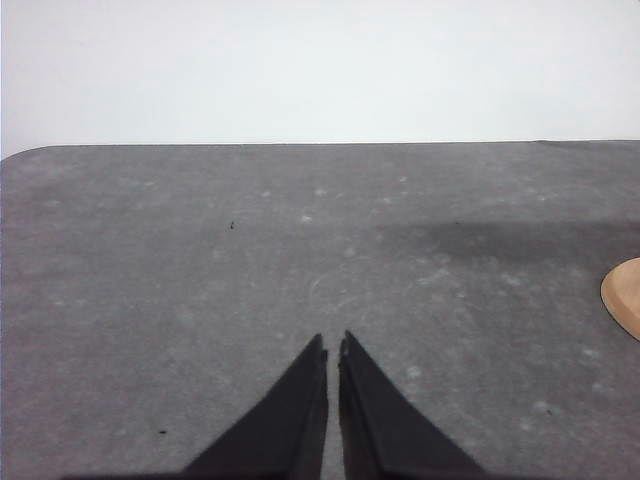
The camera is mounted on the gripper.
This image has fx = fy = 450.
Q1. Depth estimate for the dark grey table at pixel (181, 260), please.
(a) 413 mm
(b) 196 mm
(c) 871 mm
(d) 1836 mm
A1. a

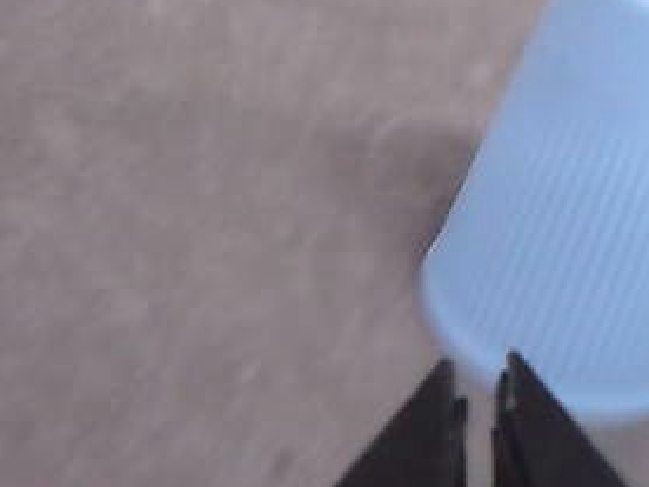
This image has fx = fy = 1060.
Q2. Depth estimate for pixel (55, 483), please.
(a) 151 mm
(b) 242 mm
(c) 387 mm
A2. b

